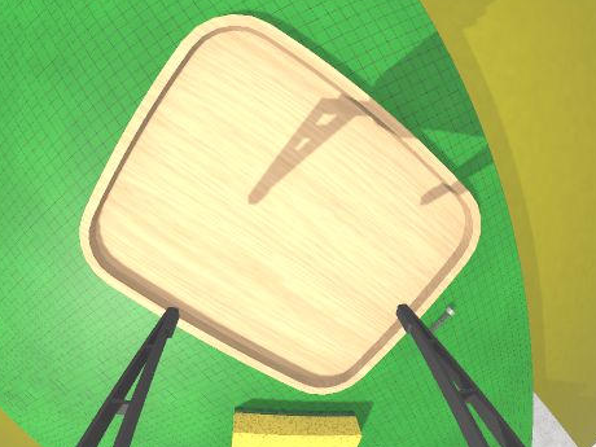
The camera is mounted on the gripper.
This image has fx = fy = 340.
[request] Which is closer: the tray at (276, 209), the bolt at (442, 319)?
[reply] the tray
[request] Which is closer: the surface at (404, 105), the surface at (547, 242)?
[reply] the surface at (404, 105)
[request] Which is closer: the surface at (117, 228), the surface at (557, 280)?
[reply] the surface at (117, 228)
